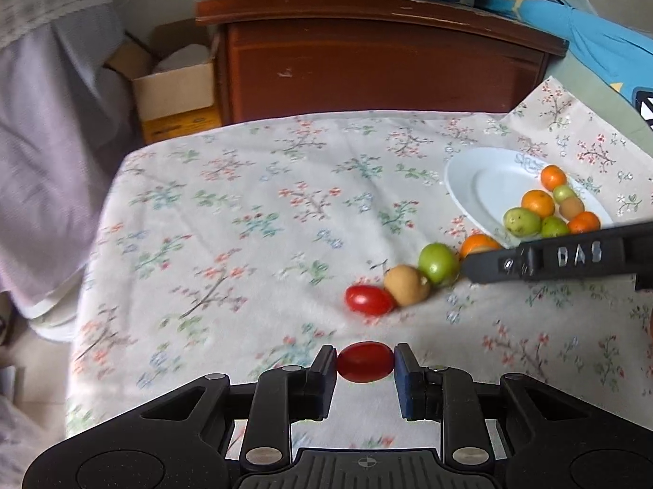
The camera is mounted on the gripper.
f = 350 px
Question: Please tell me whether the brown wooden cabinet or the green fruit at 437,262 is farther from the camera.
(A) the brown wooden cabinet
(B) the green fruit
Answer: (A)

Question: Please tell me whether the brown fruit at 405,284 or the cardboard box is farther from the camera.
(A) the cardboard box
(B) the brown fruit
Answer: (A)

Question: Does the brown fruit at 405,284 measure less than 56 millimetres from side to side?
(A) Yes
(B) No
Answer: (A)

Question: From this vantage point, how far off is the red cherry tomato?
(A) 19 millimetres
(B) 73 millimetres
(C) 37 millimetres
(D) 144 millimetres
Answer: (D)

